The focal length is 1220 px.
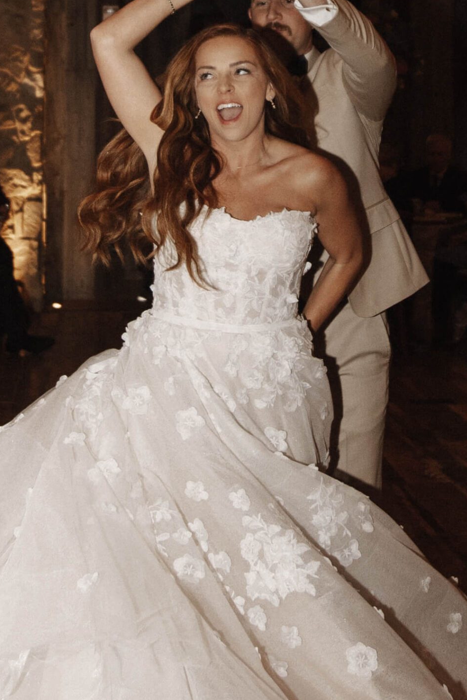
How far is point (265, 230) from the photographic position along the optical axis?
2181mm

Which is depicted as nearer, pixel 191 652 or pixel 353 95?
pixel 191 652

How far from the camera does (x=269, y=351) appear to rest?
2.16m

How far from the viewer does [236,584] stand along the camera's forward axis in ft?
6.14

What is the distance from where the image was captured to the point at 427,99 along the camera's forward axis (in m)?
9.74

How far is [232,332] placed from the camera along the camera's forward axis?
7.07 feet

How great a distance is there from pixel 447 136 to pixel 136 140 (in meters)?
7.60

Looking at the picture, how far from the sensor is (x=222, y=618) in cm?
183

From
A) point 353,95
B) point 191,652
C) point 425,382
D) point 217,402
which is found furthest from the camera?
point 425,382

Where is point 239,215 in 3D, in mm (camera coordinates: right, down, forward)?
(11, -243, 2202)

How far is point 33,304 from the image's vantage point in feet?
29.7

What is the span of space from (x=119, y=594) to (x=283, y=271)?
71cm

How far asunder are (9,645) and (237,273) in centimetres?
78

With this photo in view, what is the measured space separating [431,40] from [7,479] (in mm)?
8408

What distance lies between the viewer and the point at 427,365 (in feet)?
22.7

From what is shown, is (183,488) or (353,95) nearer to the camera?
(183,488)

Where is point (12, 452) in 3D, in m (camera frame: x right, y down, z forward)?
(-0.38, 0.17, 2.07)

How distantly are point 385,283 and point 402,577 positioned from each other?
723 mm

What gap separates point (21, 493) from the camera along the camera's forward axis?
6.54 ft

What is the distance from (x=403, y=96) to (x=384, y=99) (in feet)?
24.1

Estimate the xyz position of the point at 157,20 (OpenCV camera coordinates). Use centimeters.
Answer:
(-13, -58, 216)

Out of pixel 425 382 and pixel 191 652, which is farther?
pixel 425 382

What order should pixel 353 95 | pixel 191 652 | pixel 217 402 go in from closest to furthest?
pixel 191 652, pixel 217 402, pixel 353 95
